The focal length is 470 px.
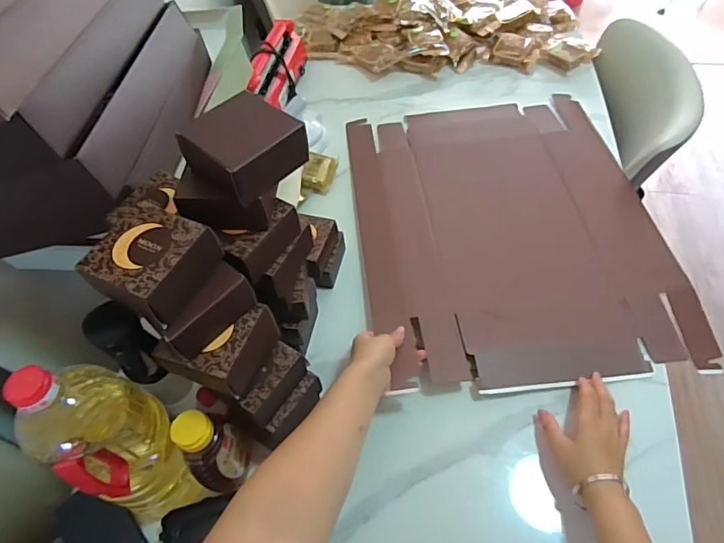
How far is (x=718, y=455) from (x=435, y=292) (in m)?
1.13

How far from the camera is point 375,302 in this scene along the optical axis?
71.4 centimetres

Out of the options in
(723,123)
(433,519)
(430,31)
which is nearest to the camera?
(433,519)

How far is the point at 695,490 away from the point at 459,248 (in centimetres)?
108.9

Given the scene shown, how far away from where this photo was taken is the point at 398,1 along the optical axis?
3.832 ft

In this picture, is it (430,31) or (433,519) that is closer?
(433,519)

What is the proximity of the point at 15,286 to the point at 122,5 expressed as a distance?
451 mm

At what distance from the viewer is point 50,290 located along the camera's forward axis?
0.78 meters

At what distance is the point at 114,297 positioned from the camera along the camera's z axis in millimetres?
465

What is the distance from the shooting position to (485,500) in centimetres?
55.9

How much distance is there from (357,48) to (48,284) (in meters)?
0.81

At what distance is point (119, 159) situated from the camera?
529 millimetres

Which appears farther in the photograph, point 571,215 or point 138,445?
point 571,215

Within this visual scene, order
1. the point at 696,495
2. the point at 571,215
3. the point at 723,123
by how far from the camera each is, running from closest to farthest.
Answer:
the point at 571,215 → the point at 696,495 → the point at 723,123

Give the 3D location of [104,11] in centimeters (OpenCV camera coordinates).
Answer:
(-31.9, -32.2, 58.6)

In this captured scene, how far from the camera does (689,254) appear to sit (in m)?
1.63

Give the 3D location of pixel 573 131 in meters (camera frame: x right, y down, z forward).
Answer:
(0.412, -0.273, 0.918)

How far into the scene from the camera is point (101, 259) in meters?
0.42

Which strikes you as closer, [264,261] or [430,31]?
[264,261]

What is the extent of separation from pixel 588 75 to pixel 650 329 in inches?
25.26

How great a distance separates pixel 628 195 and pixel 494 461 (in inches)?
21.16

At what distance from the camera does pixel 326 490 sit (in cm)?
41.5

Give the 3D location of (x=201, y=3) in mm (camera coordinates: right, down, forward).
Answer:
(-430, -717, 1265)
